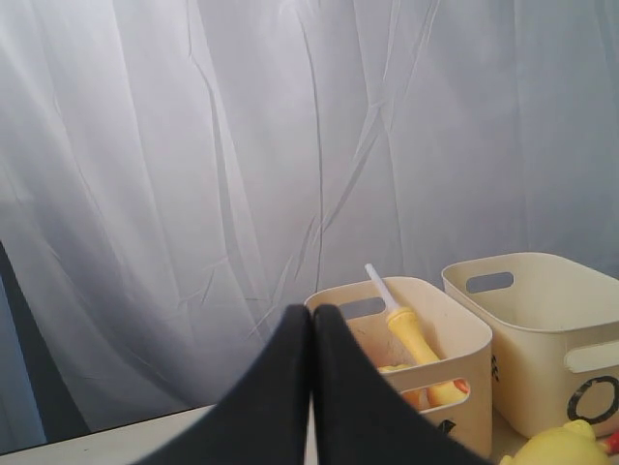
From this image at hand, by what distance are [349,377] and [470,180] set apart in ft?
2.792

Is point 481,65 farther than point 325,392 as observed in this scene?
Yes

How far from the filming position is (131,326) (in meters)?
0.899

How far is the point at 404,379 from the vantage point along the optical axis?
462mm

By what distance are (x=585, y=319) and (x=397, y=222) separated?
330 mm

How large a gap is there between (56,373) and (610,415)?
941 millimetres

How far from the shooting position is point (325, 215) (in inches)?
33.54

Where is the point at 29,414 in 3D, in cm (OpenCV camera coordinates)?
(-59.1, 43.0, 101.7)

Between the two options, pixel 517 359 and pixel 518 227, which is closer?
pixel 517 359

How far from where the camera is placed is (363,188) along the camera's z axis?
85.3 centimetres

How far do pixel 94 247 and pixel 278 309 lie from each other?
340mm

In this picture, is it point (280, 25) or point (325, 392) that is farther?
point (280, 25)

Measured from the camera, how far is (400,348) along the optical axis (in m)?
0.721

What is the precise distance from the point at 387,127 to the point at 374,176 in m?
0.089

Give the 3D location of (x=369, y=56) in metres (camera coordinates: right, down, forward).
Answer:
(0.104, -0.262, 0.815)

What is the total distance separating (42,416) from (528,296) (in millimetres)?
991

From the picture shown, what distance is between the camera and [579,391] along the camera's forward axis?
0.514 meters

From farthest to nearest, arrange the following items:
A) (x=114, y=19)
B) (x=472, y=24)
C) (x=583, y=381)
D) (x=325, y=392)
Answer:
1. (x=472, y=24)
2. (x=114, y=19)
3. (x=583, y=381)
4. (x=325, y=392)

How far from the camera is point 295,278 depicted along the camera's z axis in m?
0.869

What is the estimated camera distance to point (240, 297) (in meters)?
0.868

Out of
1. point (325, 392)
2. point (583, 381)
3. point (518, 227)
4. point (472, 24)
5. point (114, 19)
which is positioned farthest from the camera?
point (518, 227)

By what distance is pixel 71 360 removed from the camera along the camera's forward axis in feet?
3.091

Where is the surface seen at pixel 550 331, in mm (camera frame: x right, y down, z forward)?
(250, 125, 496)
